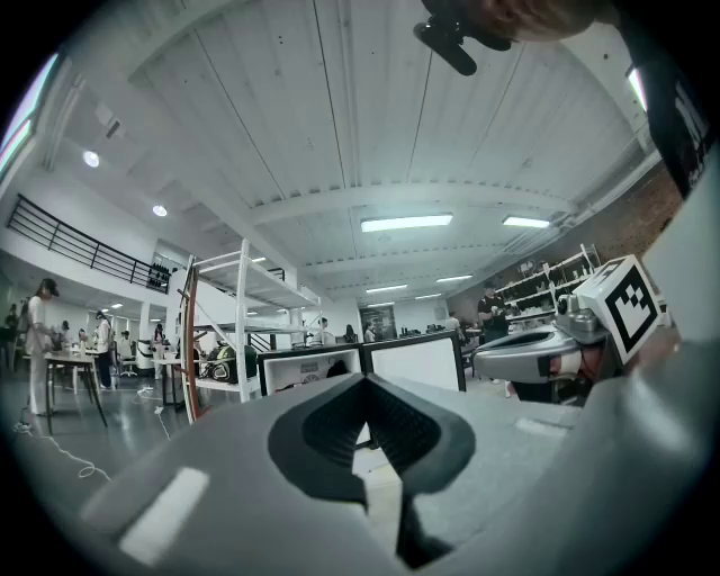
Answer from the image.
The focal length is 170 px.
Work out how far the point at (480, 253) is from the camera's viewpoint. (in centimetres) Leave out the unit.
365

What's farther from the viewpoint: the point at (326, 368) or the point at (457, 242)?
point at (457, 242)

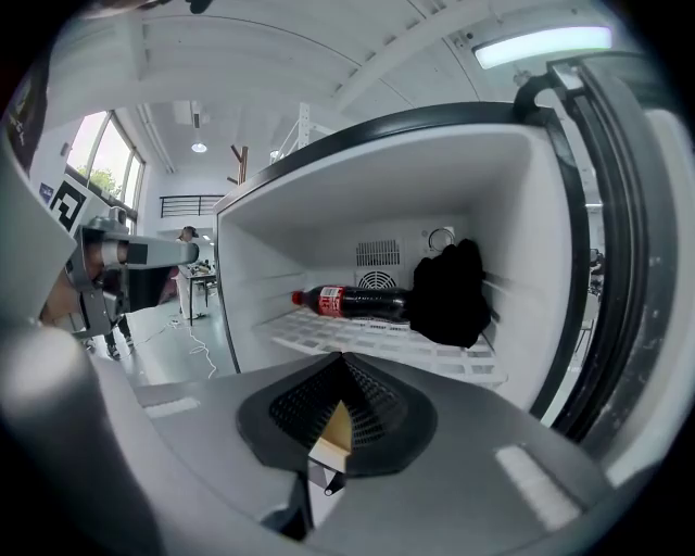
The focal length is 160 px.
Work out how far the cola bottle at pixel (354, 302) is from the camera's viewpoint. (in centimetres) Leave out the unit.
27

What's farther from the viewpoint: the point at (307, 131) or the point at (256, 353)?
point at (307, 131)

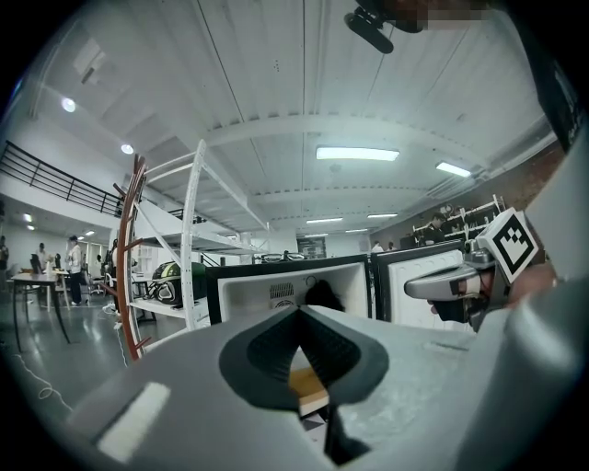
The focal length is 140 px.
Work out how far the point at (303, 233) is from the camera's viewpoint. (in centimetres) Leave out the unit.
455

What's farther from the viewpoint: the point at (278, 165) or the point at (233, 201)?
point at (278, 165)

